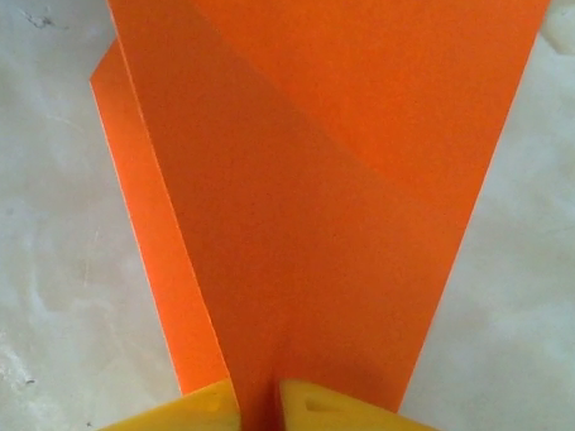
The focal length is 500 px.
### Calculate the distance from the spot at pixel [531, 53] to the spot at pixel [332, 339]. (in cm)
8.4 centimetres

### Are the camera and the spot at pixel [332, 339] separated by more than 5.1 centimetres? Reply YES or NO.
YES

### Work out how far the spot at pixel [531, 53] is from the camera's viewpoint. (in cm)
12.3 centimetres

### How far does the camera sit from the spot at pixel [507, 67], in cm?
11.9 centimetres

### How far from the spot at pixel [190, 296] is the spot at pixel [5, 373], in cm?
4.4 centimetres

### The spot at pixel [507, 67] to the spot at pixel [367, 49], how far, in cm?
3.3 centimetres

